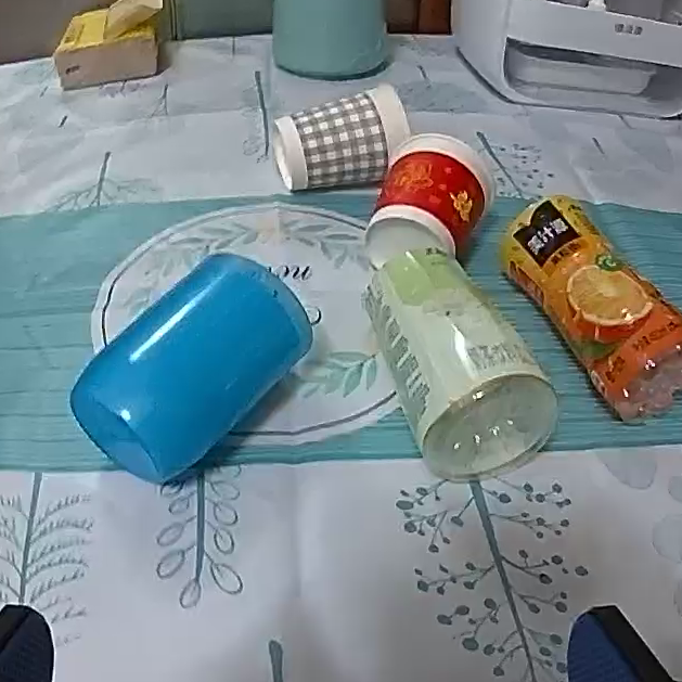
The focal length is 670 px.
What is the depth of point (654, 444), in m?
0.323
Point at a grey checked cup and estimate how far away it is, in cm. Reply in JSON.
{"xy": [342, 139], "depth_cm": 41.6}
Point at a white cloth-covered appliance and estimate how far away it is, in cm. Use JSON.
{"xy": [602, 11], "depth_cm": 47.4}
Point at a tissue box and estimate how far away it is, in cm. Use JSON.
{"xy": [108, 43], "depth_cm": 55.9}
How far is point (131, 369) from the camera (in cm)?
27.6
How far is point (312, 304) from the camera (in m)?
0.380
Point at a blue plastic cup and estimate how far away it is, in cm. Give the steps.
Position in the image: (190, 363)
Edge pixels: (101, 451), (288, 285)
Size in the image = sqrt((288 - 101)^2 + (451 - 285)^2) = 250 px
Real size: about 11.5 cm
Depth = focal length * real size / size in the image = 670 * 11.5 / 250 = 30.8 cm
